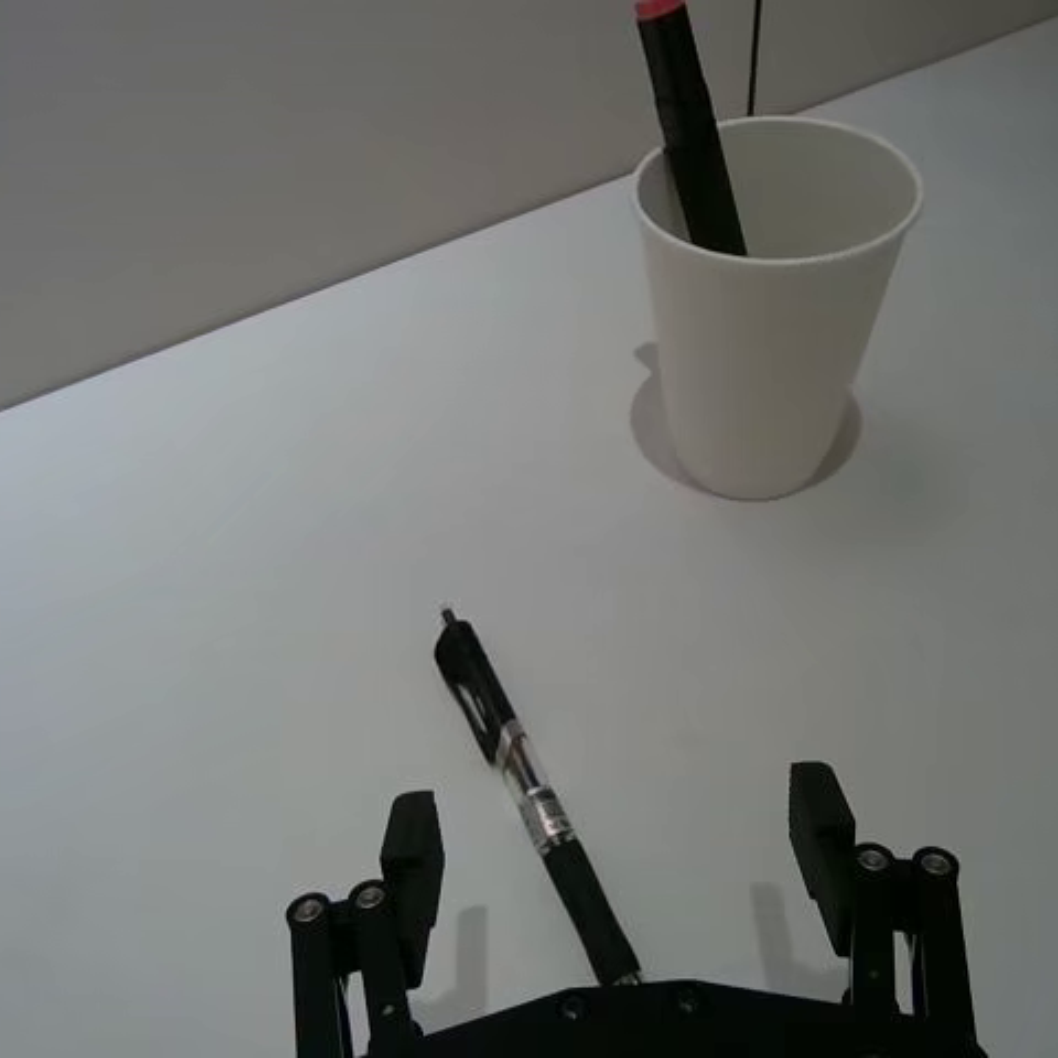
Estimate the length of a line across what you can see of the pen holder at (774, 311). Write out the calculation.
Actual size ~ 12.4 cm
Edge pixels: (680, 457), (804, 120)
Size in the image = sqrt((804 - 680)**2 + (457 - 120)**2) = 359 px
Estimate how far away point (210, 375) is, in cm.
40.0
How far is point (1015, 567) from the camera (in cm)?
30.7
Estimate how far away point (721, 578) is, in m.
0.307
